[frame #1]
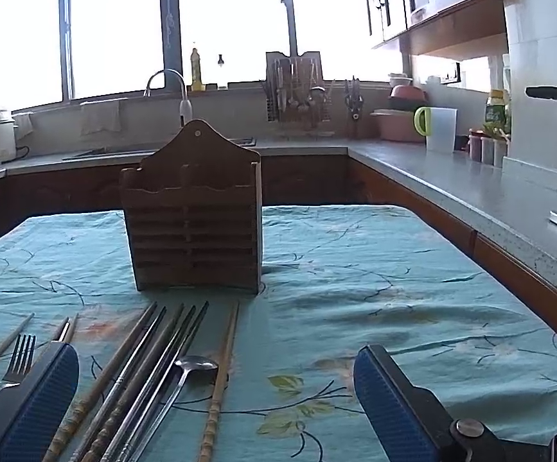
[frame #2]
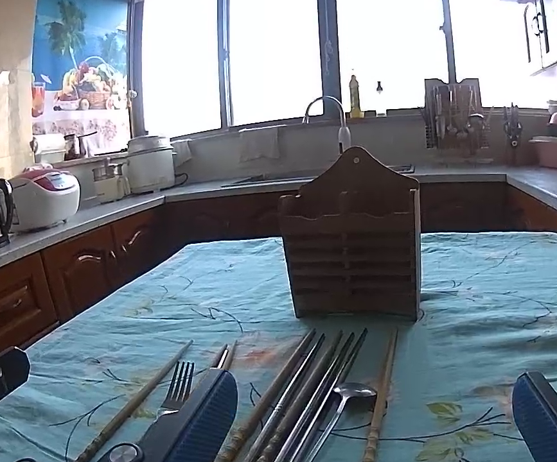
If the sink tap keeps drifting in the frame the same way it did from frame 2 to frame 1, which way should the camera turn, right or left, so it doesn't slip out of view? left
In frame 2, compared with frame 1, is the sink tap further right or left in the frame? right
